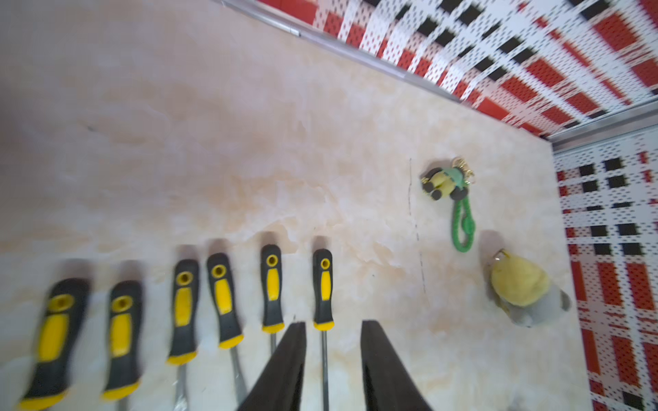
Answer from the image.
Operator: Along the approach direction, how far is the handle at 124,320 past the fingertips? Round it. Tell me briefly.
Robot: Estimated 0.03 m.
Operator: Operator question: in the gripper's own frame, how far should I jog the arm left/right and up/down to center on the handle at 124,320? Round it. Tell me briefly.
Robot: The gripper should go 0.12 m left and 0.03 m down.
